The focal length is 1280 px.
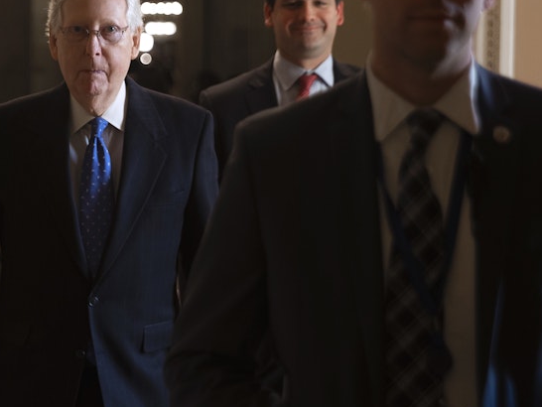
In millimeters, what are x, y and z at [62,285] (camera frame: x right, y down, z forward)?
(-524, 205, 3199)

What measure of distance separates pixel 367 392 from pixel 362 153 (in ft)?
1.06

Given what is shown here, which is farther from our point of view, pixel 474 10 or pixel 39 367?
pixel 39 367

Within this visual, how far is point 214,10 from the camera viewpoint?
1825 cm

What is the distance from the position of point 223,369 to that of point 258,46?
12.9 m

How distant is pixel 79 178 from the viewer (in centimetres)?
330

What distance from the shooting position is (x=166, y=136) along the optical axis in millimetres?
3386

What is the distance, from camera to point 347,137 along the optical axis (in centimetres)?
178

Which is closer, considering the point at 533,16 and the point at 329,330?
the point at 329,330

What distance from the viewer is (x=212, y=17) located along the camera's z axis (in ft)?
58.6

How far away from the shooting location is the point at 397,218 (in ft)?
5.72

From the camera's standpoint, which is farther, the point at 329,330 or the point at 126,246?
the point at 126,246

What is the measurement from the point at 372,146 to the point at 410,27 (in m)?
0.17

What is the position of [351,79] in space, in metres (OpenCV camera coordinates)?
(0.12, -0.18, 1.88)

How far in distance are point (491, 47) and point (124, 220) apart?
485 centimetres

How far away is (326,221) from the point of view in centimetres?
174

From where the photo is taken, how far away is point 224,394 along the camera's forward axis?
69.5 inches

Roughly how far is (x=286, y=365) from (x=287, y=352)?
0.02m

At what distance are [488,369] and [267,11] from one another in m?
3.09

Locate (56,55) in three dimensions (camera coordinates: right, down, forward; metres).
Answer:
(-0.58, -0.40, 3.47)

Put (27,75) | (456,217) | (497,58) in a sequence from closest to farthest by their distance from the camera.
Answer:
1. (456,217)
2. (497,58)
3. (27,75)

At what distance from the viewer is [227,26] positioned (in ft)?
54.3

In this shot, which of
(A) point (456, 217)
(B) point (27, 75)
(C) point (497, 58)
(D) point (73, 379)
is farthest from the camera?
(B) point (27, 75)
